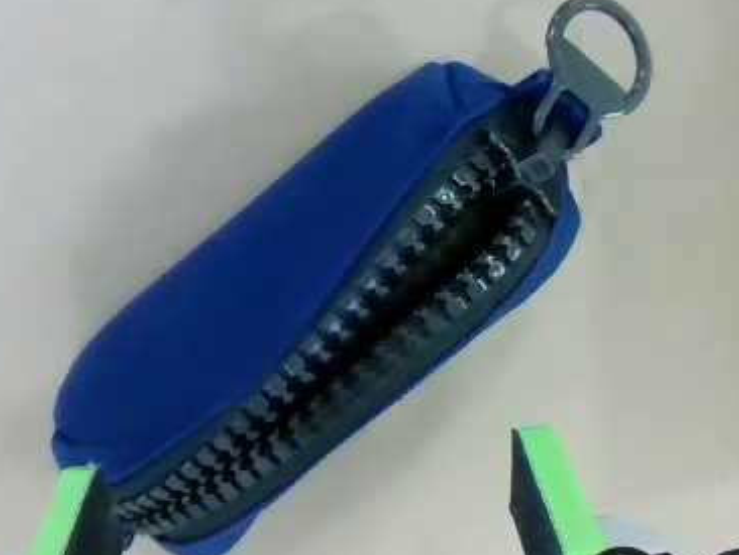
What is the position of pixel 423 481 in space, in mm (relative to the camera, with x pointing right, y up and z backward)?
(26, -96, -335)

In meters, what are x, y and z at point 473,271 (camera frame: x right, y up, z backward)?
(0.030, 0.002, -0.213)

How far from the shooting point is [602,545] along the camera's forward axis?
0.10 meters

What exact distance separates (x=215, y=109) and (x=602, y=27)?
16.6 cm

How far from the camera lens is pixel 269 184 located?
0.29 m

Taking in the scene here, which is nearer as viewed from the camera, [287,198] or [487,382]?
[287,198]

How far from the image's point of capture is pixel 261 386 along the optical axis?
0.21 meters

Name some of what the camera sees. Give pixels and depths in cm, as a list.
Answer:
- pouch [328,303]: 21.4 cm

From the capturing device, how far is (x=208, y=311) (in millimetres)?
249

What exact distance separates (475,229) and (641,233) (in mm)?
135

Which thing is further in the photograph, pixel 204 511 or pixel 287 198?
pixel 287 198

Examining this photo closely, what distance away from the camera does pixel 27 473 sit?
12.25 inches

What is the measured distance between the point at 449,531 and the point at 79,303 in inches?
8.08

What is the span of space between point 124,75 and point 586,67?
0.17 meters

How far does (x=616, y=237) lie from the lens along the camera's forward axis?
12.39 inches

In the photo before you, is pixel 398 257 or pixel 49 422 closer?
pixel 398 257

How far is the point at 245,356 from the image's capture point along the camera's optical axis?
225 mm

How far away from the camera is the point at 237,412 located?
218 mm
